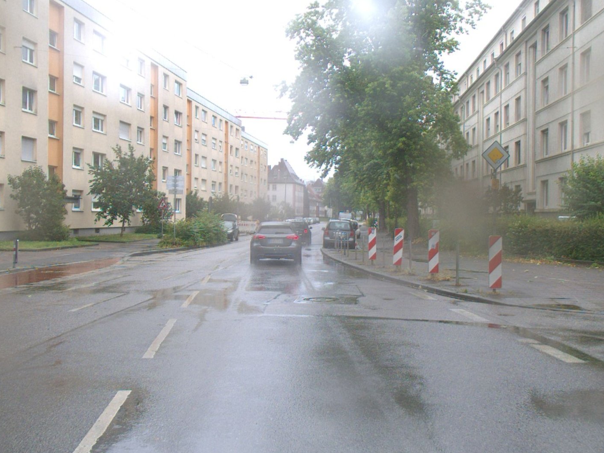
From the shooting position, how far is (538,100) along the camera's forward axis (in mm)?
44346

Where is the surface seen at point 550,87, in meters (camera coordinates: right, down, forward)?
(14.89, -7.98, 41.88)

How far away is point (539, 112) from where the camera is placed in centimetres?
4419

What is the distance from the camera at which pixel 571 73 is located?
37.9 m

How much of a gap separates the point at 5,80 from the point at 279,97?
1575 cm

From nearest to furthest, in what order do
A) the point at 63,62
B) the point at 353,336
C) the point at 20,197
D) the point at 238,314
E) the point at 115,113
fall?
the point at 238,314 → the point at 353,336 → the point at 20,197 → the point at 63,62 → the point at 115,113

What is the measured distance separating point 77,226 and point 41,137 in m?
7.27

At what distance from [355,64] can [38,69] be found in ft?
62.9

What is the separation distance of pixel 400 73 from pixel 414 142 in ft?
12.8

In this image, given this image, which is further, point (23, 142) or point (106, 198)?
point (106, 198)

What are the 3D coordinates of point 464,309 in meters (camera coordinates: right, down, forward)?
(3.87, 1.88, 16.68)

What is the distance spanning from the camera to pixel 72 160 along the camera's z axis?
46.2 metres

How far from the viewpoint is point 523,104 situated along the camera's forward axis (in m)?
48.3

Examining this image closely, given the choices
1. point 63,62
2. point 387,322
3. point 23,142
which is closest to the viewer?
point 387,322

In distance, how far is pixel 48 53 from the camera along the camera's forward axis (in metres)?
42.8

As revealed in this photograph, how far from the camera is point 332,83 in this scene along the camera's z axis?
132 feet

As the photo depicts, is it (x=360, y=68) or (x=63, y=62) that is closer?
(x=360, y=68)

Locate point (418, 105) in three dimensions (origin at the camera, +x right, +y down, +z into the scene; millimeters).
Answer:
(6553, -6479, 38889)

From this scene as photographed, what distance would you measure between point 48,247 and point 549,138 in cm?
2910

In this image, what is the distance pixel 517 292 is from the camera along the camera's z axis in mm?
13828

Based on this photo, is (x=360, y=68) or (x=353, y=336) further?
(x=360, y=68)

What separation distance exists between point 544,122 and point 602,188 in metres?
21.5

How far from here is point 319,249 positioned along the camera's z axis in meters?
23.0
